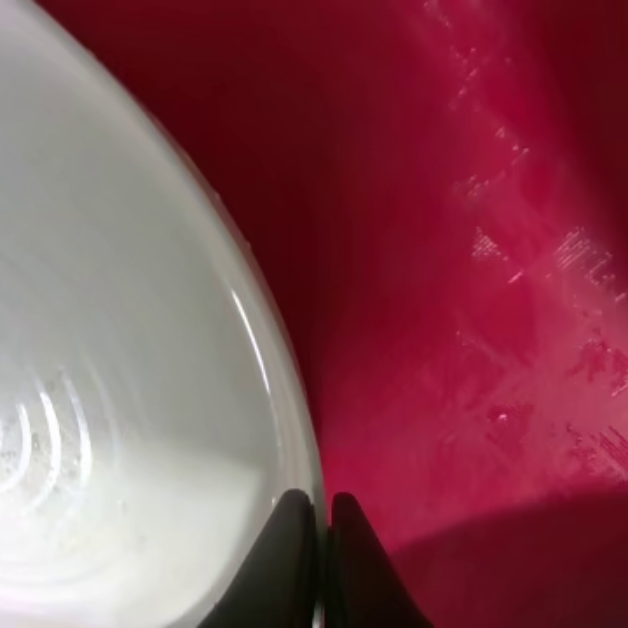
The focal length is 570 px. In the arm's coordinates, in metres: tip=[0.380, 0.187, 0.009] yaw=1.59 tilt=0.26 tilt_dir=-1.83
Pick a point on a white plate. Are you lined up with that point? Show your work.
White plate: at (56, 421)
Spot straight below the gripper: (337, 464)
Error right in the image: about -0.062 m
Error up in the image: about 0.001 m
Image right, in the arm's axes = (cos(yaw), sin(yaw)) = (cos(1.59), sin(1.59)) = (-0.019, 1.000)
Image up, in the arm's axes = (-sin(yaw), cos(yaw)) = (-1.000, -0.019)
Move = error right * image right + error up * image up = -0.062 * (-0.019, 1.000) + 0.001 * (-1.000, -0.019) = (0.000, -0.062) m
New position = tip + move = (0.380, 0.187) + (0.000, -0.062) = (0.380, 0.125) m
Length of the move = sqrt(0.000^2 + (-0.062)^2) = 0.062 m
Lined up (within 0.02 m)? 0.062 >= 0.02, so no
